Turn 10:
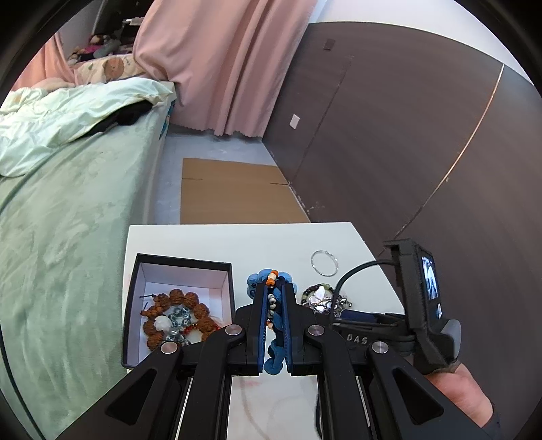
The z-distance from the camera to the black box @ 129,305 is 0.15m.
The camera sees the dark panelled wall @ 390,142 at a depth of 0.66m.
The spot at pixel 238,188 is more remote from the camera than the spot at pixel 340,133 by 0.25m.
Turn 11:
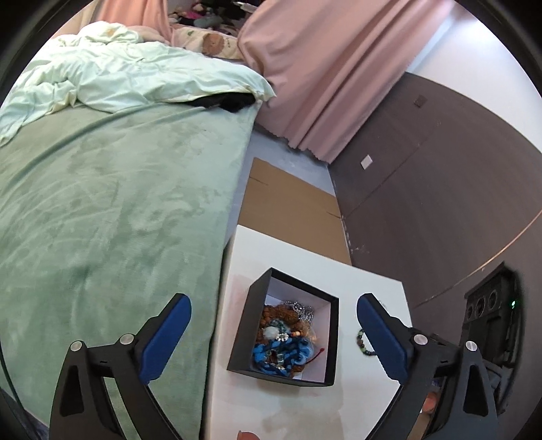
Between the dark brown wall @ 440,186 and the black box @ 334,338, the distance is 0.92m.
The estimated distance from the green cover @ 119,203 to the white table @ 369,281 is 0.47m.
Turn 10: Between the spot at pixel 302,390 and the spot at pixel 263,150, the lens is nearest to the spot at pixel 302,390.
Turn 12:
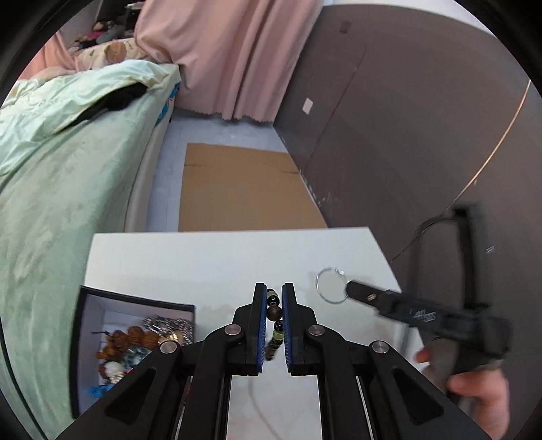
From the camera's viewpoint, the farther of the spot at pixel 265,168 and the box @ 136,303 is the spot at pixel 265,168.
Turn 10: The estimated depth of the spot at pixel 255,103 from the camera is 1.34m.
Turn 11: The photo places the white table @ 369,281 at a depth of 0.40m.
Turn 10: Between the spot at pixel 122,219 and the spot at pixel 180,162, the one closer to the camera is the spot at pixel 122,219.
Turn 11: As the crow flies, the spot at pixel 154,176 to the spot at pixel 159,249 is 0.14m.
